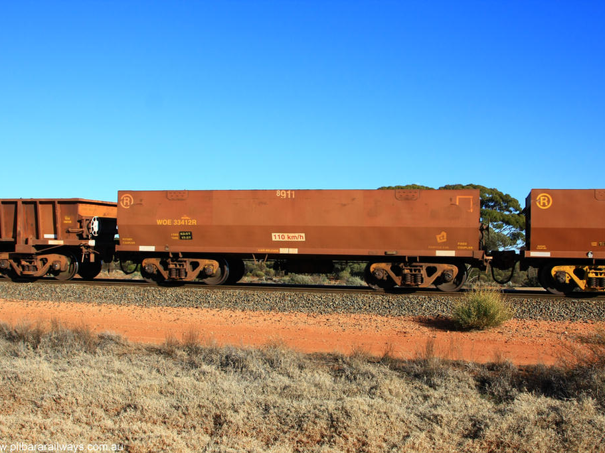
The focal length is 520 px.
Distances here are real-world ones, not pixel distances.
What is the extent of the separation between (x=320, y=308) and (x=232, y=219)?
4.66 m

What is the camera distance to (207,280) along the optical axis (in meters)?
16.9

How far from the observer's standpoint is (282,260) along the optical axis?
1660 cm

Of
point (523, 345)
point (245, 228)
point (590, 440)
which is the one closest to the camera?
point (590, 440)

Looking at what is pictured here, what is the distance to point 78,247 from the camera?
17700 millimetres

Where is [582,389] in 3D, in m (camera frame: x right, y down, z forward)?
(3.39, 1.97, 6.29)

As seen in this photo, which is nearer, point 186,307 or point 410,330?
point 410,330

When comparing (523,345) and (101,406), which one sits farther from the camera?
(523,345)

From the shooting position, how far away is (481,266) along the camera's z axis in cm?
1533

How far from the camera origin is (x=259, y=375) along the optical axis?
7.22m

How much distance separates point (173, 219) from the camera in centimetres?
1665

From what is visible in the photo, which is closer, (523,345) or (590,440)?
(590,440)

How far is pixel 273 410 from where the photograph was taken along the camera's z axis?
5.80 metres

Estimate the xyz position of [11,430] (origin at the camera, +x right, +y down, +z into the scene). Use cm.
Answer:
(-297, 209, 534)

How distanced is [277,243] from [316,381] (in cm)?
939

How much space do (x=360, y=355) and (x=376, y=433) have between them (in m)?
2.74

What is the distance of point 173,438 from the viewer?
5222mm

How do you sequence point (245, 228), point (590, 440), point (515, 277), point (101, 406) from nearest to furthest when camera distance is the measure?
point (590, 440) < point (101, 406) < point (245, 228) < point (515, 277)

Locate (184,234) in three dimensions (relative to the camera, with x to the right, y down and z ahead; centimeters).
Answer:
(-375, 25, 1658)

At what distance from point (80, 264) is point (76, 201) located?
2.72m

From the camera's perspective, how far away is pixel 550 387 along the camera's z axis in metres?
6.72

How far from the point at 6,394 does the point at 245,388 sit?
2.90 metres

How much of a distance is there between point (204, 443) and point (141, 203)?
12.9 meters
